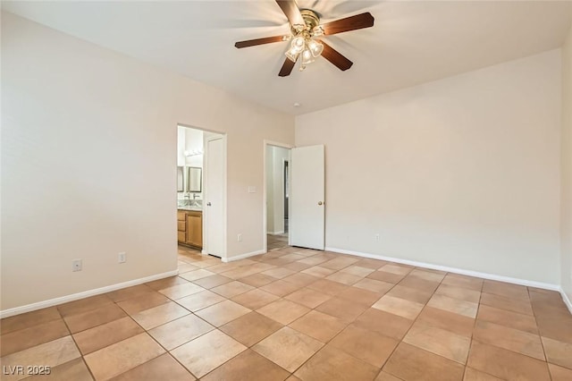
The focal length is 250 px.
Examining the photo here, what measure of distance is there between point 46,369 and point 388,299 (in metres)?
2.94

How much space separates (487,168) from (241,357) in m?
3.75

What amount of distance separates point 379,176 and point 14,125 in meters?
4.67

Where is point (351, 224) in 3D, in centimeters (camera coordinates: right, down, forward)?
(123, 63, 475)

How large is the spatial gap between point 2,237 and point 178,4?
2.67 meters

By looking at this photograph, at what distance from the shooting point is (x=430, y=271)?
3.75 m

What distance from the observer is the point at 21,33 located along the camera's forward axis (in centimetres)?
245

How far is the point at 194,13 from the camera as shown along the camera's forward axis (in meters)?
2.37

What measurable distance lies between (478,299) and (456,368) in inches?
57.7

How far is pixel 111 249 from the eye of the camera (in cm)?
299

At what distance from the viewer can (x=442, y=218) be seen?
3783mm

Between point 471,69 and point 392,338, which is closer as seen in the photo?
point 392,338

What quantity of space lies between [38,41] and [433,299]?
16.1 ft

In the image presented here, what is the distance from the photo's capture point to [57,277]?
264cm

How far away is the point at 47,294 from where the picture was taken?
259cm

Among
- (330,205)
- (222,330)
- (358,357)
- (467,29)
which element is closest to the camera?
(358,357)

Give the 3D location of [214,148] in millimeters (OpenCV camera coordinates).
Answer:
(-1314, -759, 4637)

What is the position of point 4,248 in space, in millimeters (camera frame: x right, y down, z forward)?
(-2616, 537, 2363)

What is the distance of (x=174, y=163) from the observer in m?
3.54

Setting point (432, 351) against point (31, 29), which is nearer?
point (432, 351)

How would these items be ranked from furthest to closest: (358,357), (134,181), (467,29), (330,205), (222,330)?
(330,205) > (134,181) > (467,29) > (222,330) > (358,357)

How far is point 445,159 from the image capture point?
12.3 ft
